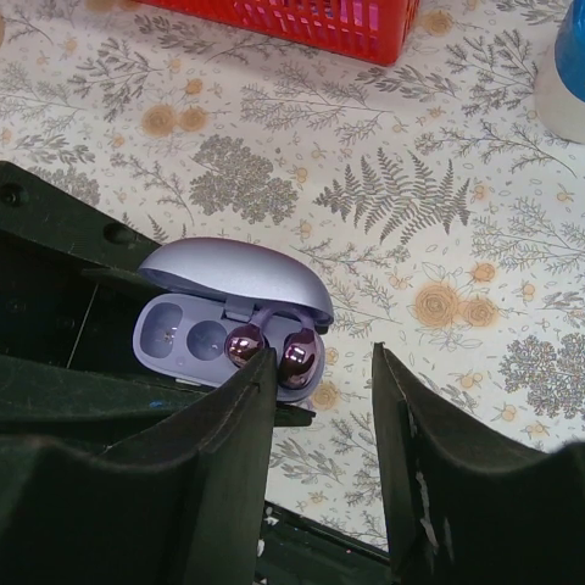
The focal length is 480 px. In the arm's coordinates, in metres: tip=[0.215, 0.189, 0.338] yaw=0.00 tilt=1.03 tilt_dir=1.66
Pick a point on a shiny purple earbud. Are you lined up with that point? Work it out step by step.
Shiny purple earbud: at (299, 362)
Where the gripper would land if lowered vertically: (326, 359)
Gap right in the image ≈ -0.009 m
Gap up in the image ≈ -0.001 m
Image right, in the arm's axes = (cos(yaw), sin(yaw)) = (cos(0.00), sin(0.00)) = (1.000, 0.000)
Image up, in the arm's axes = (-sin(yaw), cos(yaw)) = (0.000, 1.000)
Move = gap right × image right + gap up × image up = -0.009 × (1.000, 0.000) + (-0.001) × (0.000, 1.000) = (-0.009, -0.001) m
Target = tip + move = (0.215, 0.189) + (-0.009, -0.001) = (0.206, 0.188) m
Length of the move = √((-0.009)² + (-0.001)²) = 0.009 m
Lined up (within 0.02 m)? 0.009 < 0.02, so yes
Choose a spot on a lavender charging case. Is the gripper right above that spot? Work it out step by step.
Lavender charging case: at (221, 280)
Where the gripper would land if lowered vertically: (326, 359)
Gap right in the image ≈ -0.028 m
Gap up in the image ≈ 0.022 m
Image right, in the arm's axes = (cos(yaw), sin(yaw)) = (cos(0.00), sin(0.00)) = (1.000, 0.000)
Image up, in the arm's axes = (-sin(yaw), cos(yaw)) = (0.000, 1.000)
Move = gap right × image right + gap up × image up = -0.028 × (1.000, 0.000) + 0.022 × (0.000, 1.000) = (-0.028, 0.022) m
Target = tip + move = (0.215, 0.189) + (-0.028, 0.022) = (0.187, 0.211) m
Length of the move = √((-0.028)² + 0.022²) = 0.036 m
Lined up (within 0.02 m)? 0.036 ≥ 0.02, so no
